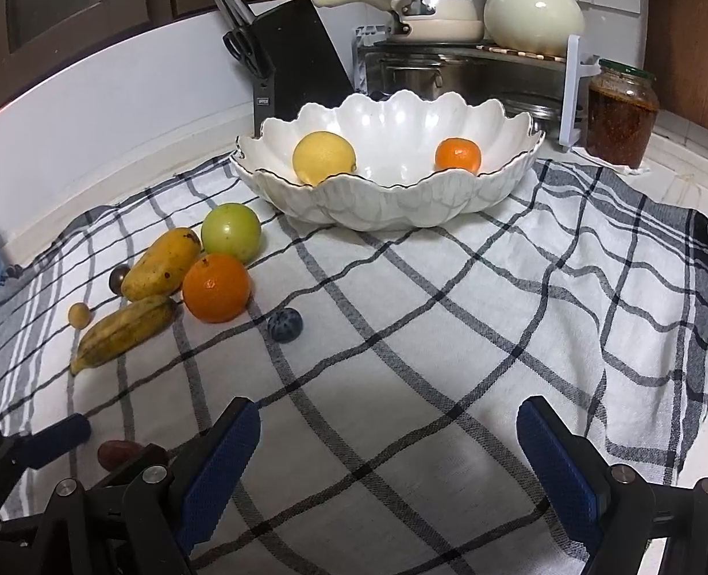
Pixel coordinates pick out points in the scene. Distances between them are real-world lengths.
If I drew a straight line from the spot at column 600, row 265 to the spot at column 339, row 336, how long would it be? 19.5 cm.
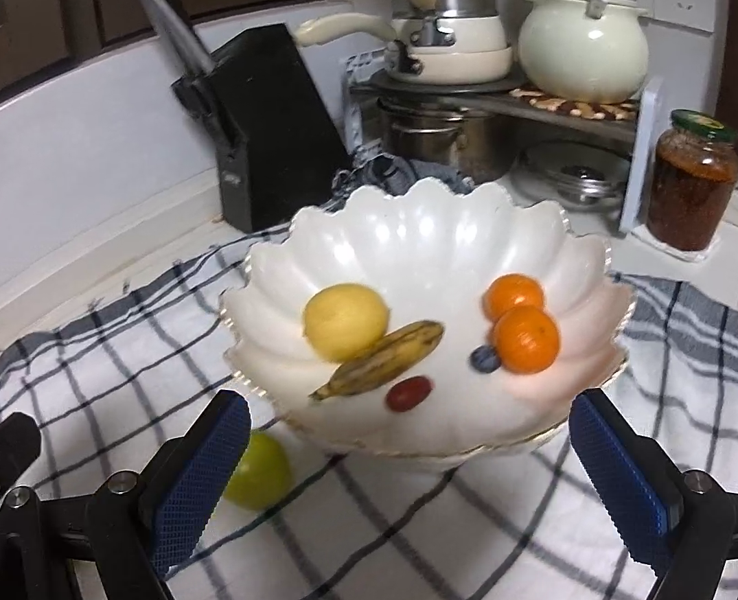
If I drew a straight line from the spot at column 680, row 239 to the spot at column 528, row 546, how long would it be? 36.6 cm.
